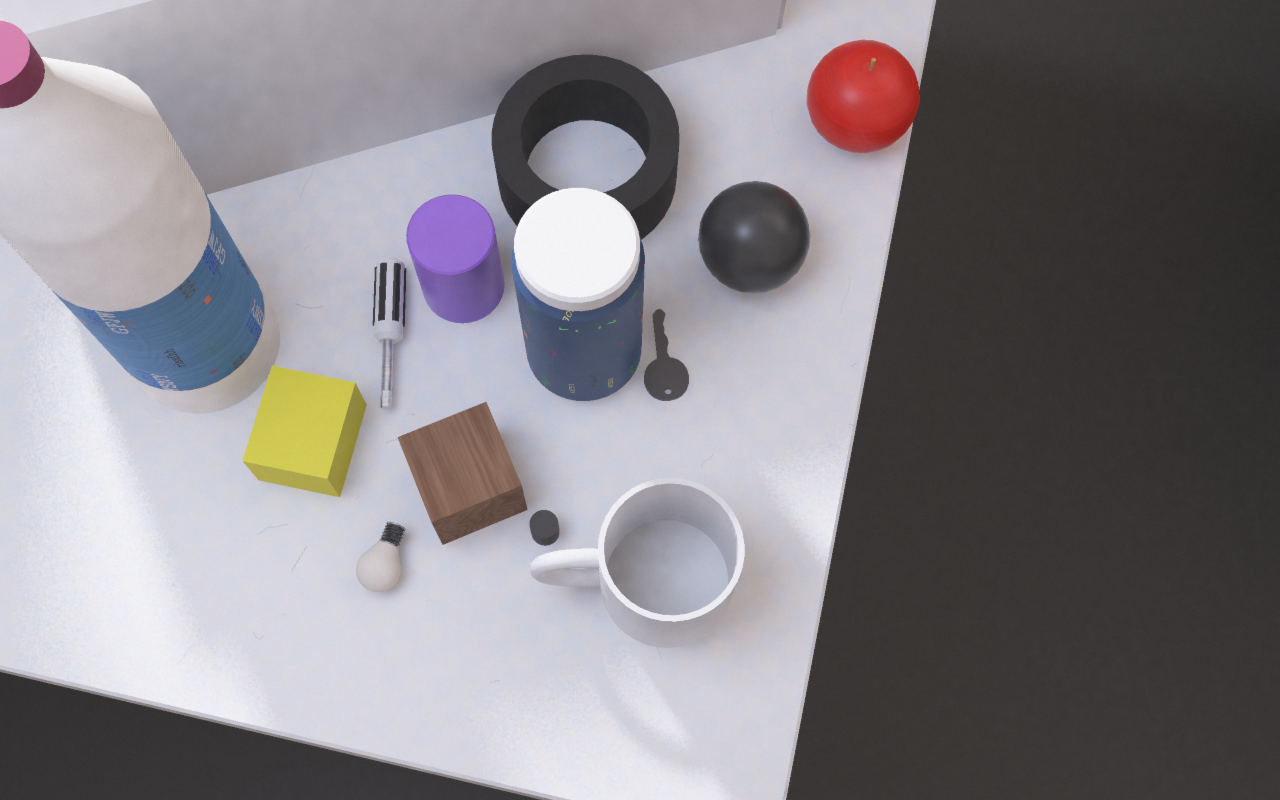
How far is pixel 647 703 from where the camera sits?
80.0 centimetres

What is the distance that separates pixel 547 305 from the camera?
733 mm

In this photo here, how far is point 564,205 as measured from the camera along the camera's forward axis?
2.403ft

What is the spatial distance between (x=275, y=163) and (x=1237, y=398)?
3.714 ft

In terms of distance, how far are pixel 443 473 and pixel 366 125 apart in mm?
233

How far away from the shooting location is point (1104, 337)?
1620mm

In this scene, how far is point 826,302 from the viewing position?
0.878m

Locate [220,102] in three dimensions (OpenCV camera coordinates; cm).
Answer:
(-23.2, -16.5, 81.3)

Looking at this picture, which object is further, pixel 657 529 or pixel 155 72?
pixel 657 529

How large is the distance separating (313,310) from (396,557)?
0.165 meters

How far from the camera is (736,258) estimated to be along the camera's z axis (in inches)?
32.66

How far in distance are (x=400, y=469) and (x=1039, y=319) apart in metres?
0.984

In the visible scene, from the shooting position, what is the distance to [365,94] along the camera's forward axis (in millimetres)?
851

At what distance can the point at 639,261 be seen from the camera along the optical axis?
742mm

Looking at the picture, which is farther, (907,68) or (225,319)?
(907,68)

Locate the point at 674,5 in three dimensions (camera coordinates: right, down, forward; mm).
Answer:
(20, -233, 869)

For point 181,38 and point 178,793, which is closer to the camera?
point 181,38
